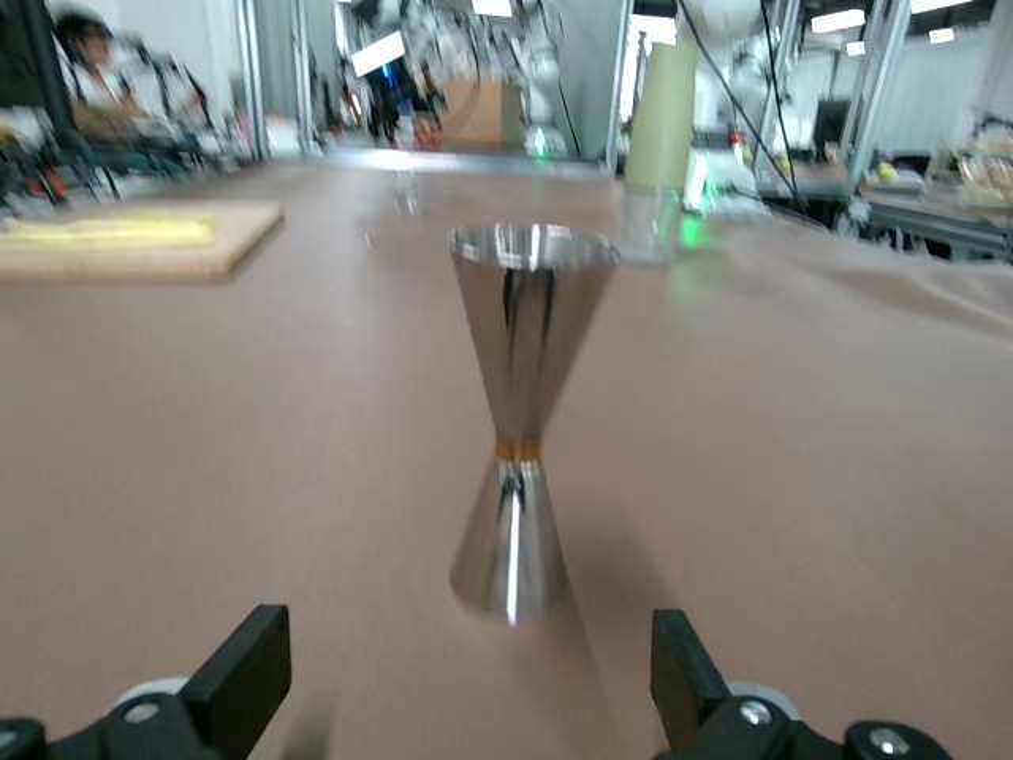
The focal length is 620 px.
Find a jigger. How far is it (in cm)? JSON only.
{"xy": [532, 284], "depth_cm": 15.1}
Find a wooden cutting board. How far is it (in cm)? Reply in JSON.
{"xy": [241, 225], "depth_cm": 68.9}
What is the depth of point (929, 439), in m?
0.331
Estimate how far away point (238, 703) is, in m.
0.122
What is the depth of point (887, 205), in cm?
172.0
